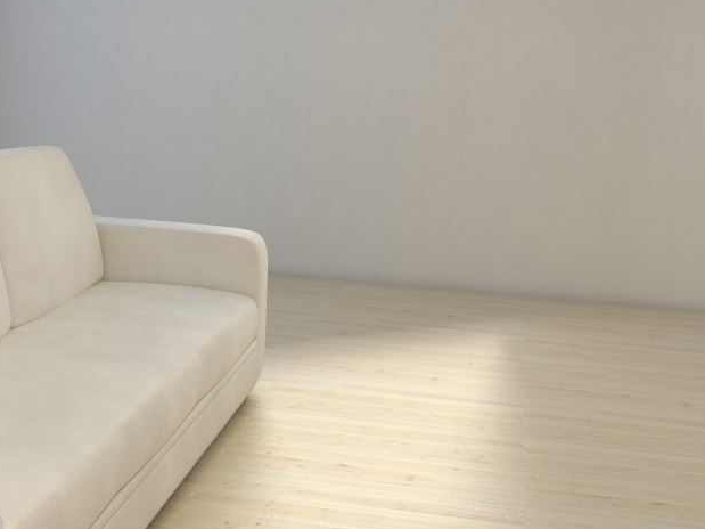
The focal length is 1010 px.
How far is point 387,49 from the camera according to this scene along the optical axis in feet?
16.4

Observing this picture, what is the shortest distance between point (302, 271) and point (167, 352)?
8.44 feet

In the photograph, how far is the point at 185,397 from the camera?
267 centimetres

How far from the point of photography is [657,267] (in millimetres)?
5024

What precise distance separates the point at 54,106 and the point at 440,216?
7.03ft

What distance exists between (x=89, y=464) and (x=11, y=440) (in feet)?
0.57

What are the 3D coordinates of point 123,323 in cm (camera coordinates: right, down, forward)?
(-68, 17, 298)

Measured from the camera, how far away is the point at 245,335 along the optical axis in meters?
3.27

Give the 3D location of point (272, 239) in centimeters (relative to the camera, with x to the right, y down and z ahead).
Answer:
(-42, -13, 531)

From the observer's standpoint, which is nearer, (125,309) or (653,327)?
(125,309)

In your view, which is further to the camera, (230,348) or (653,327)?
(653,327)

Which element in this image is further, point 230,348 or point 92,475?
point 230,348

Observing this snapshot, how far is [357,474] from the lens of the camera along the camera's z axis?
2958 mm

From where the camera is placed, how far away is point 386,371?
3.88 m

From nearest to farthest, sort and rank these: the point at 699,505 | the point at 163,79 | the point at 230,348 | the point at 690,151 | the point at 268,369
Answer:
the point at 699,505 < the point at 230,348 < the point at 268,369 < the point at 690,151 < the point at 163,79

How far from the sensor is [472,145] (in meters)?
5.04

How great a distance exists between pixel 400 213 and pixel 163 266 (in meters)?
1.92

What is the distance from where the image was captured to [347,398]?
3567 mm

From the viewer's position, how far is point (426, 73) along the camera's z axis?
16.4 ft

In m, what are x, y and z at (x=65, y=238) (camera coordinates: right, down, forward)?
(-0.92, -0.08, 3.20)

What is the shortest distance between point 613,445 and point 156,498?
59.7 inches

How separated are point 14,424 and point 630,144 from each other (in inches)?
140

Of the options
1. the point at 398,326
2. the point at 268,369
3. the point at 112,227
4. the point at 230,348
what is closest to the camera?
the point at 230,348
